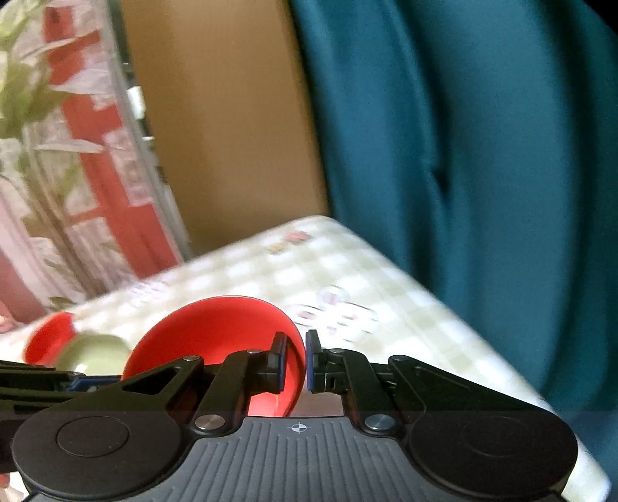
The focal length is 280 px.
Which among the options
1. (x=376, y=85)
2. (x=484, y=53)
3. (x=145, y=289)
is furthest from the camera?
(x=145, y=289)

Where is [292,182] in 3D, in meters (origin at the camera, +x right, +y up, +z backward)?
(-0.009, 0.167, -0.539)

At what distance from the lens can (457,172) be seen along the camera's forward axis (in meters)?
0.28

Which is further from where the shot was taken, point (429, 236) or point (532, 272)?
point (429, 236)

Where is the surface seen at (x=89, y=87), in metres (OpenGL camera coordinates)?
(-0.351, 0.307, -0.322)

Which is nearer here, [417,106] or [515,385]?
[515,385]

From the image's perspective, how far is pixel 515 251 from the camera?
0.22m

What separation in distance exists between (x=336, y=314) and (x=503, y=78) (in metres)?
0.30

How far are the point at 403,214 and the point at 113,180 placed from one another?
50.1 centimetres

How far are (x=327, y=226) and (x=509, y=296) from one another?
32.9cm

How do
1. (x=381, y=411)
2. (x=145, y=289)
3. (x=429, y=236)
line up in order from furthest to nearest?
1. (x=145, y=289)
2. (x=429, y=236)
3. (x=381, y=411)

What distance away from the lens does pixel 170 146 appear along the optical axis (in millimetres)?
449

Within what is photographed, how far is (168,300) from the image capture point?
0.41 metres

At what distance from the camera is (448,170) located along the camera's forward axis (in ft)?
0.98

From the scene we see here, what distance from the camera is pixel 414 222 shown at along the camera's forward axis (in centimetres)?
43.4

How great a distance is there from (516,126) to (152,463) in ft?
1.02

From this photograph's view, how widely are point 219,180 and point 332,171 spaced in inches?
8.34

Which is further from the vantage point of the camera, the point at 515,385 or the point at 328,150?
the point at 328,150

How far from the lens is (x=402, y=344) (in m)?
0.26

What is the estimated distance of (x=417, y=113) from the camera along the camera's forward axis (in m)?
0.33

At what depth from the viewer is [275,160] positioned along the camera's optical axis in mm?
511

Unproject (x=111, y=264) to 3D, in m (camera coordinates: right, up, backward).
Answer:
(-0.374, 0.010, -0.500)

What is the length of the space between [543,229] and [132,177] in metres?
0.58
